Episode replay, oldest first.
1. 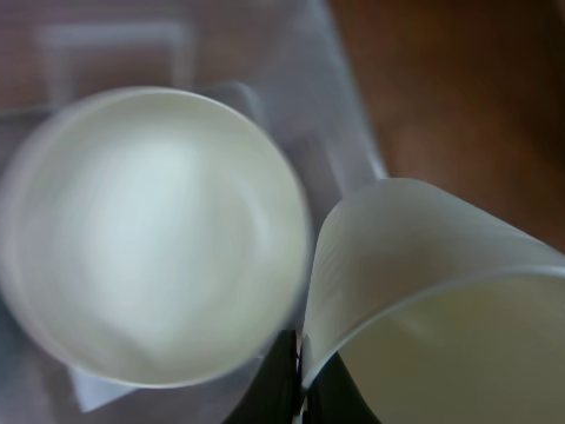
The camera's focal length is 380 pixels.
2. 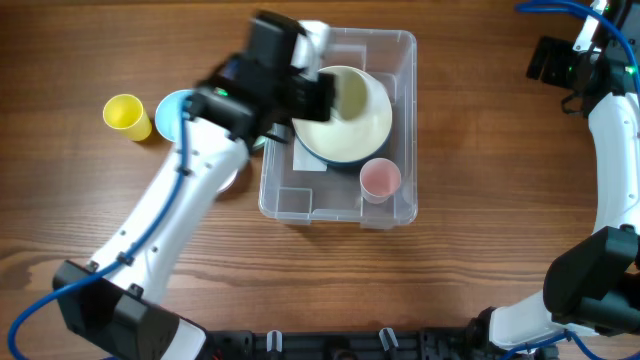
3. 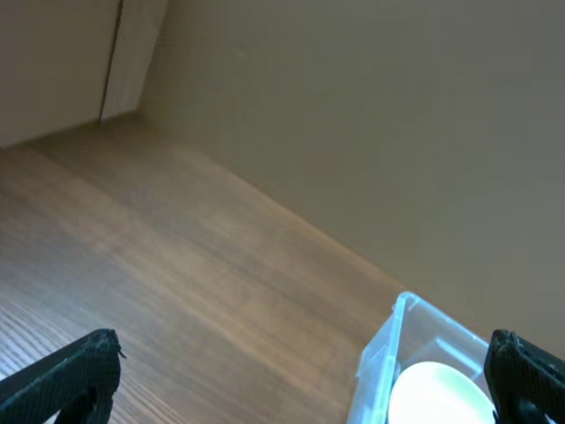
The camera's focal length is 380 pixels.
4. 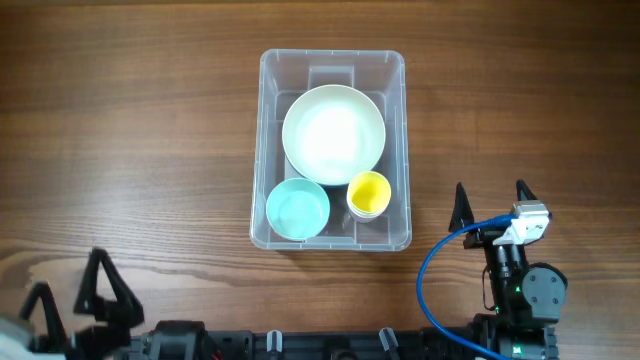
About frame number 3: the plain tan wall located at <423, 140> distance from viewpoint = 0.697 m
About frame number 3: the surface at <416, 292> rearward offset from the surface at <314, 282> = 0.112 m
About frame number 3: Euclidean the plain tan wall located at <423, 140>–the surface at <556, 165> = 0.228 m
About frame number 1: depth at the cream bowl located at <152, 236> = 0.310 m
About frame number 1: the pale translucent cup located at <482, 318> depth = 0.138 m
